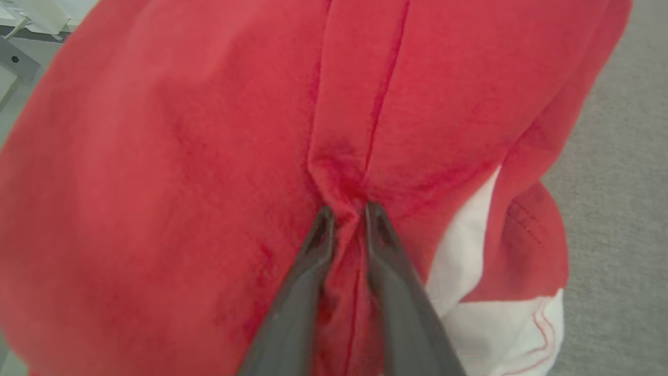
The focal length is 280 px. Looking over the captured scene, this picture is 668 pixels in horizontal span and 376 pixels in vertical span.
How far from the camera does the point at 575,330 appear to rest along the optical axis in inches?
3.90

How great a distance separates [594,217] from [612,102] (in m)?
0.069

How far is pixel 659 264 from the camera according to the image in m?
0.104

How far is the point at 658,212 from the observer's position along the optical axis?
112 mm

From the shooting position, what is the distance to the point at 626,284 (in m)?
0.103

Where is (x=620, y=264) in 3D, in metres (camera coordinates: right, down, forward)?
(0.121, 0.032, 0.106)

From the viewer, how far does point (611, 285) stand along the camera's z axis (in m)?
0.103

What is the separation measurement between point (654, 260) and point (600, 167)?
0.150ft

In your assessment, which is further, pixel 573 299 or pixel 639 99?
pixel 639 99

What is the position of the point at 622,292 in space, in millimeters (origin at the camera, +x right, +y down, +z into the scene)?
(118, 42, 102)

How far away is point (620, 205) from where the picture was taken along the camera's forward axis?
4.53 inches

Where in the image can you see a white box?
(28, 3)

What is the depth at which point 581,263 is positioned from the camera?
4.24 inches

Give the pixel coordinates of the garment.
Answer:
(150, 187)

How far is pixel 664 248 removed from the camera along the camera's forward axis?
4.19 inches

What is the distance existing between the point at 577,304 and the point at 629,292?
0.024 m

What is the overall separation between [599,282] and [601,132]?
75mm
